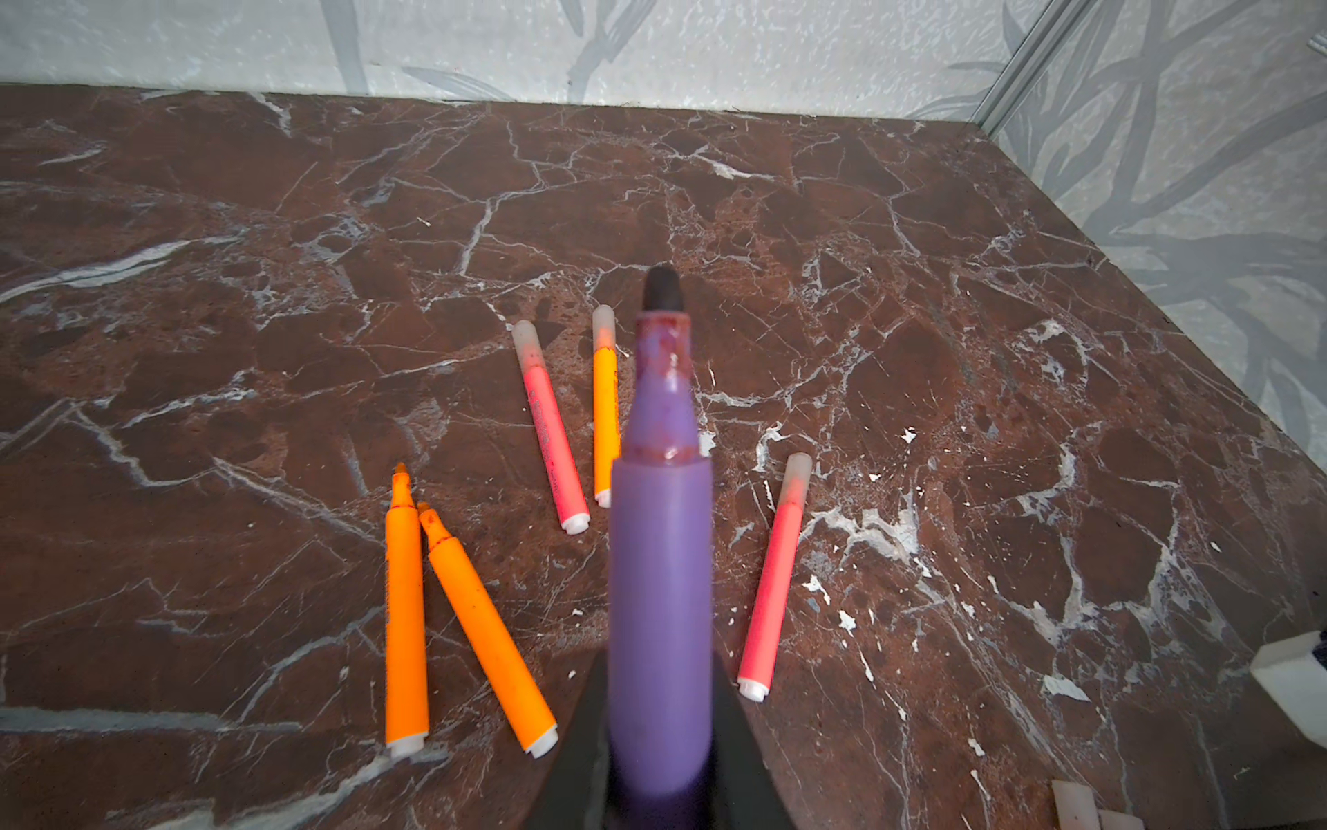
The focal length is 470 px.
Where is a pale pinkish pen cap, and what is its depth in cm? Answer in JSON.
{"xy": [522, 333], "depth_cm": 29.5}
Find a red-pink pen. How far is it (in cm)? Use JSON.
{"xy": [771, 597], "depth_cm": 24.5}
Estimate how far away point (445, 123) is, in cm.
40.9
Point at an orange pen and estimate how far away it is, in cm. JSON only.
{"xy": [408, 678], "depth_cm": 19.6}
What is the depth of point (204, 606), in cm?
20.5
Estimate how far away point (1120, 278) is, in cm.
51.2
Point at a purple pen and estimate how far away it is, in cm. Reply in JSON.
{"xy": [661, 517], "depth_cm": 6.3}
